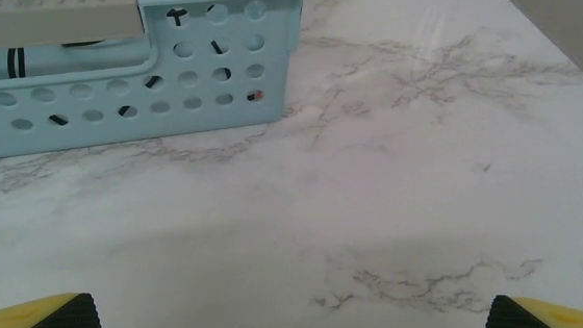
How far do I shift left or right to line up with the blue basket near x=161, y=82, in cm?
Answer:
Left by 5.6 centimetres.
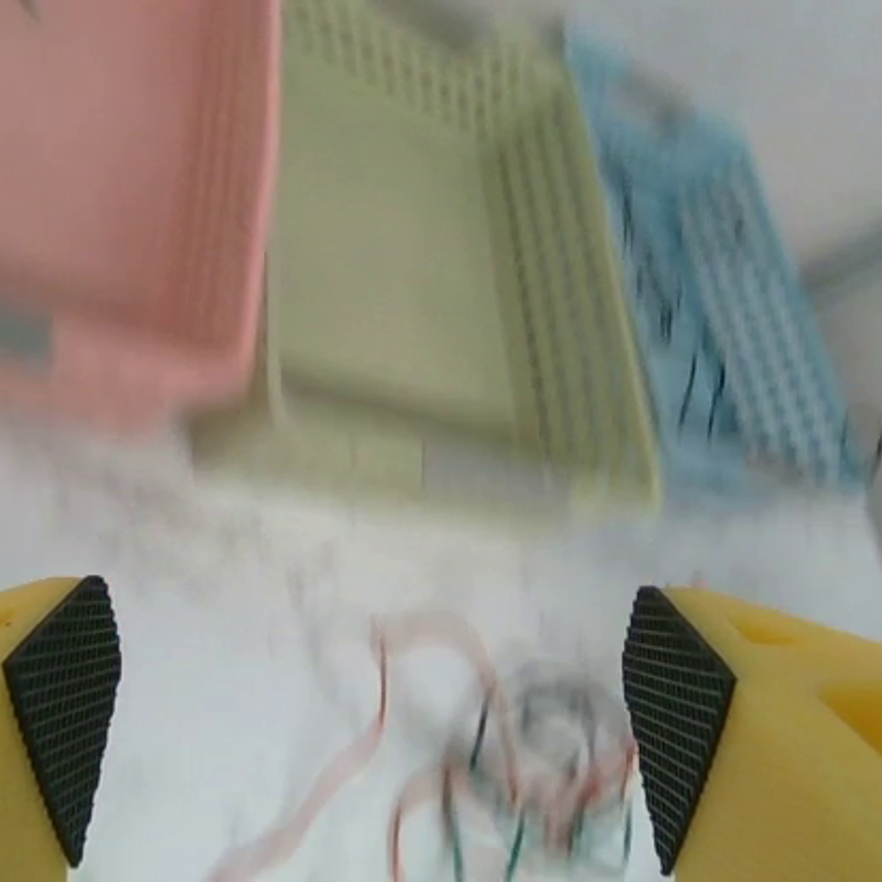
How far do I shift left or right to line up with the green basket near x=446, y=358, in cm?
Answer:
Right by 3.7 centimetres.
